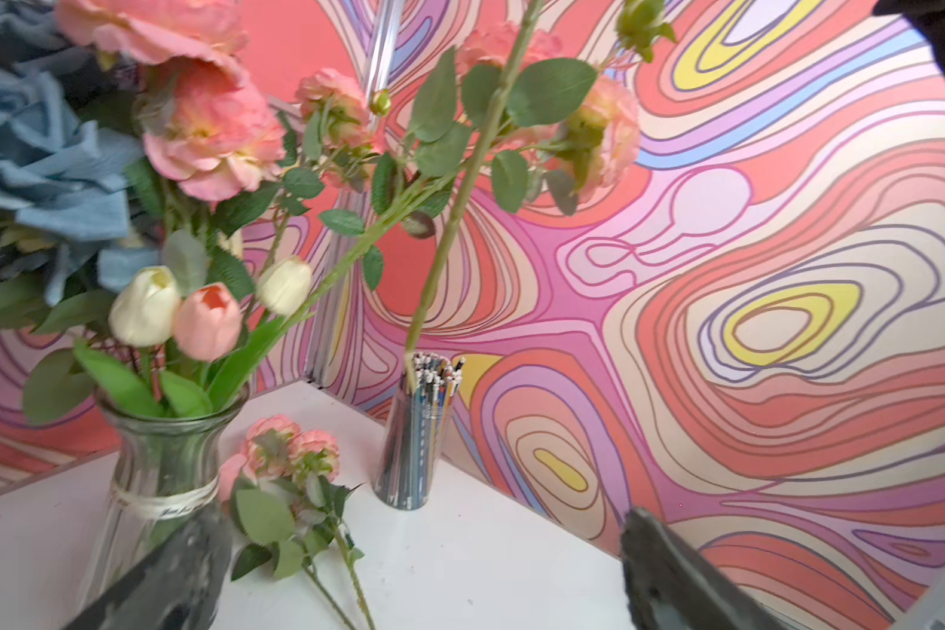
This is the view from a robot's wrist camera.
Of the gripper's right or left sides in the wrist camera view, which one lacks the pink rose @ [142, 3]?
right
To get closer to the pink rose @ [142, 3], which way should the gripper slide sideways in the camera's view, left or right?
left
